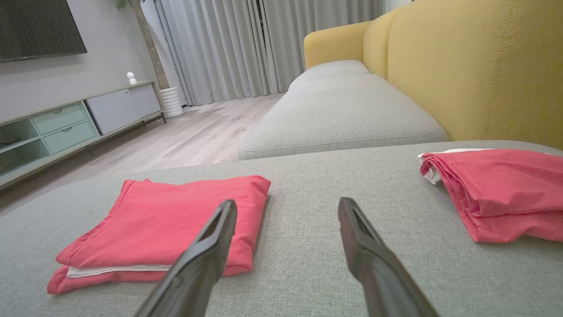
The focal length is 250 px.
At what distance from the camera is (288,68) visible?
11.990 ft

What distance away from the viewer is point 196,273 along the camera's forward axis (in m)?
0.069

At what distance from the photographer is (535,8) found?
428mm

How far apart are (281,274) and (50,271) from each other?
0.911ft

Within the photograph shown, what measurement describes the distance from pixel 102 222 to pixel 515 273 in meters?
0.416

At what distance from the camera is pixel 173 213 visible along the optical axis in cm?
26.7

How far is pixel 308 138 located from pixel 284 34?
10.686 feet

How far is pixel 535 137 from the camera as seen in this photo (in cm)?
48.8

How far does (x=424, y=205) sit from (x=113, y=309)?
0.324 m

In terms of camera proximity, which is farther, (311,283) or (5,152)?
(5,152)

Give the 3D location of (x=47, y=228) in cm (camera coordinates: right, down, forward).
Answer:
(-36.1, 10.7, 36.8)

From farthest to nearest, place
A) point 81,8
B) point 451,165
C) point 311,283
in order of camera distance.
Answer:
point 81,8 → point 451,165 → point 311,283

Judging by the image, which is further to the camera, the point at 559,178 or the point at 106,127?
the point at 106,127

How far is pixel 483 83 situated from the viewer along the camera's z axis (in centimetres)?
51.4

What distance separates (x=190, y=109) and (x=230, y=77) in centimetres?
75.0

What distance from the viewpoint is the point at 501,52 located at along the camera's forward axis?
1.550 feet

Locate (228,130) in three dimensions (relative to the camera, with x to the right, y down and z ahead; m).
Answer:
(-0.475, -0.248, 2.281)

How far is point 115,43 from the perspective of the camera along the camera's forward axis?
2.908m

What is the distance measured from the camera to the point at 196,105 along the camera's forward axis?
403.6cm

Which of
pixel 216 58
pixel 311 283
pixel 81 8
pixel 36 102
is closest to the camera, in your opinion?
pixel 311 283

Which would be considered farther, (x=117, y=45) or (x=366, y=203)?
(x=117, y=45)

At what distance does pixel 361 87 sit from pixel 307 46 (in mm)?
1849

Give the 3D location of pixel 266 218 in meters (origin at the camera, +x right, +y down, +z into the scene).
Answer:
(-0.017, 0.069, 0.287)
